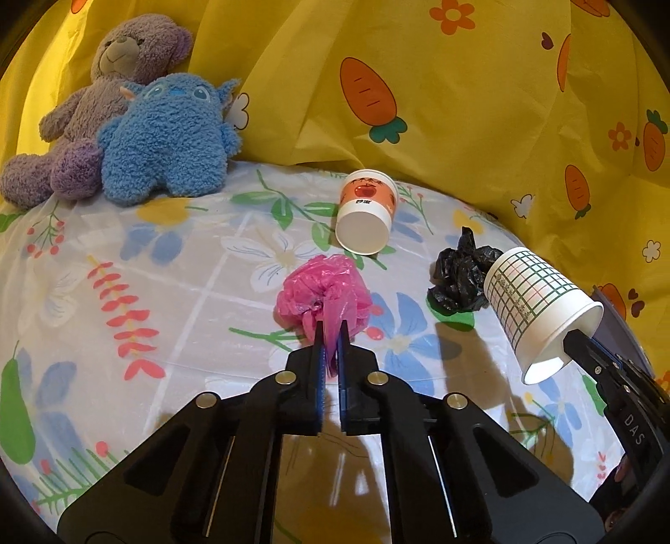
**Question:** Of the point at x=549, y=269 and the point at x=234, y=133, which is a longer way from the camera?
**Answer:** The point at x=234, y=133.

**Question:** Of the point at x=526, y=227 and the point at x=330, y=217, which is a longer way from the camera?
**Answer:** The point at x=526, y=227.

**Question:** Of the point at x=145, y=203 and the point at x=236, y=143, which is a longer way from the camera?
**Answer:** The point at x=236, y=143.

**Question:** Tell me the distance from the camera to the point at x=531, y=299.
**Answer:** 0.113 m.

**Question:** Estimate how far the point at x=236, y=143 lies from the point at x=330, y=217 in the physical scene.
**Answer:** 0.163 m.

**Question:** distance from the point at x=526, y=227 to the point at x=531, y=299?
**Answer:** 0.456 m.

**Question:** Let me check the distance from the point at x=234, y=133 to the point at x=549, y=269.
**Answer:** 0.366 m.

